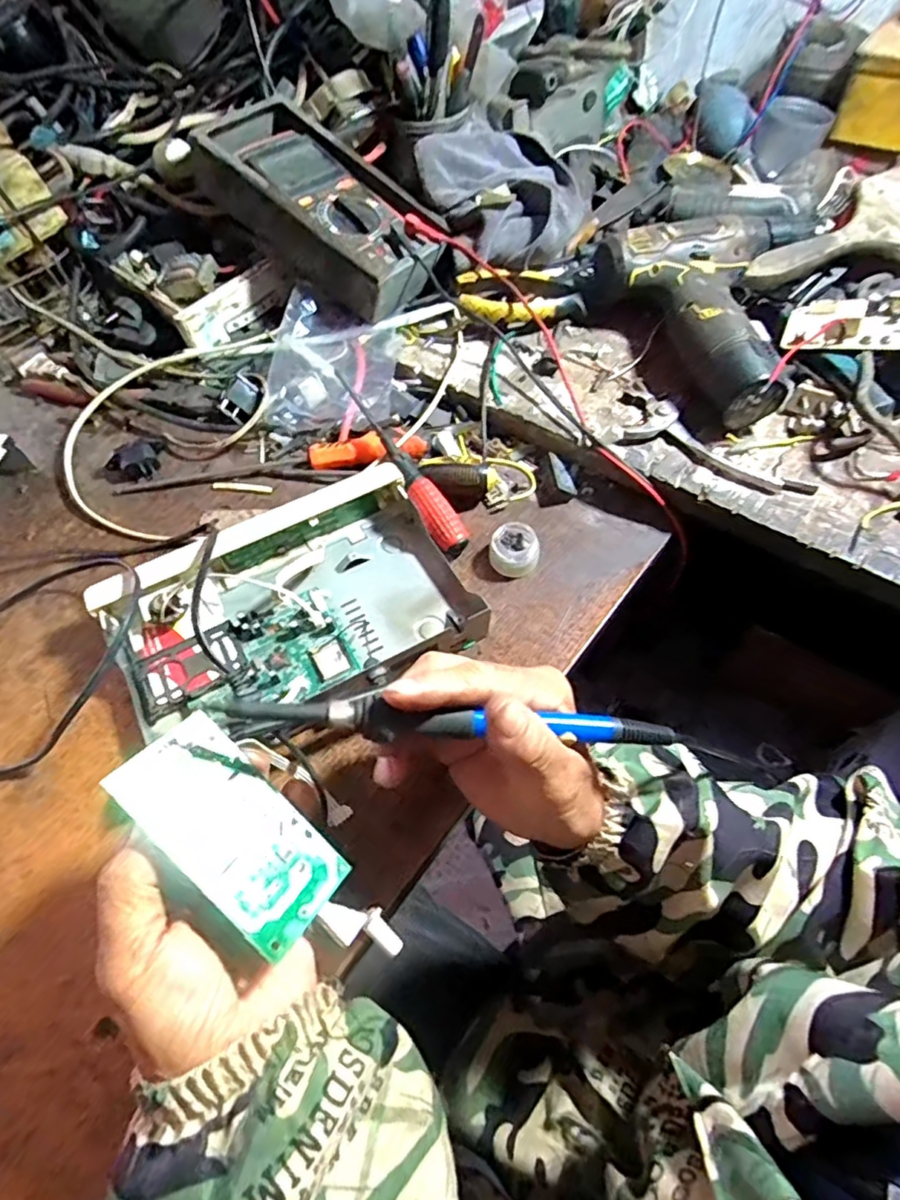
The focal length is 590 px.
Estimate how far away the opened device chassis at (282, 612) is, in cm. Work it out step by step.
Edges: (128, 687), (442, 553)
Actual span parallel to the image plane ≈ 22.2 cm
Span in the image = √((442 − 128)² + (687 − 553)²) = 341 px
Distance from the camera = focal length × actual span ÷ span in the image = 590 × 22.2 ÷ 341 = 38.4 cm
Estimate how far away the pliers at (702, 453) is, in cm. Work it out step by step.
Edges: (626, 430), (815, 494)
Actual span parallel to the image plane ≈ 14.3 cm
Span in the image = √((815 − 626)² + (494 − 430)²) = 200 px
Distance from the camera = focal length × actual span ÷ span in the image = 590 × 14.3 ÷ 200 = 42.2 cm
